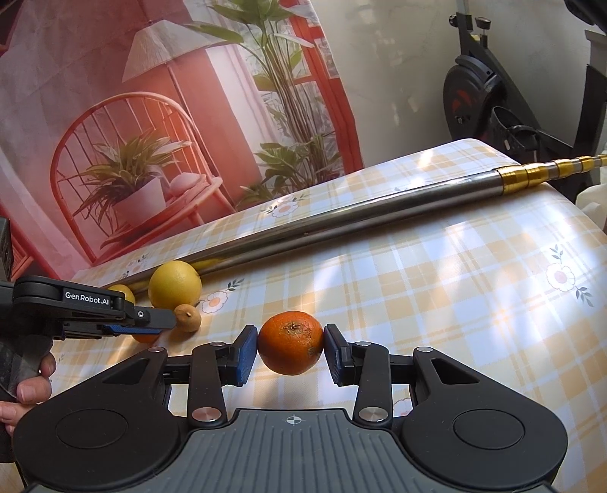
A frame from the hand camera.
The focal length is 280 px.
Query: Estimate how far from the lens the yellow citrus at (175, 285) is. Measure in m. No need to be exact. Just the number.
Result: 0.26
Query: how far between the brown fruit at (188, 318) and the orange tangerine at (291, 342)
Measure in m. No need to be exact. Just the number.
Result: 0.16
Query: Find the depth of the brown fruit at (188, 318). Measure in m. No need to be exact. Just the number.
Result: 0.25
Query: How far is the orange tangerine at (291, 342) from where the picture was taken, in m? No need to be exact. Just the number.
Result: 0.13
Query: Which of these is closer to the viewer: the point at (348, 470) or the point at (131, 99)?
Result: point at (348, 470)
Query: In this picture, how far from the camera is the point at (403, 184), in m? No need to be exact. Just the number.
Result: 0.32
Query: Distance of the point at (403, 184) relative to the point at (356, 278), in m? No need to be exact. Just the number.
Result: 0.16
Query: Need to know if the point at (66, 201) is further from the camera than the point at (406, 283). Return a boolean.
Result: true
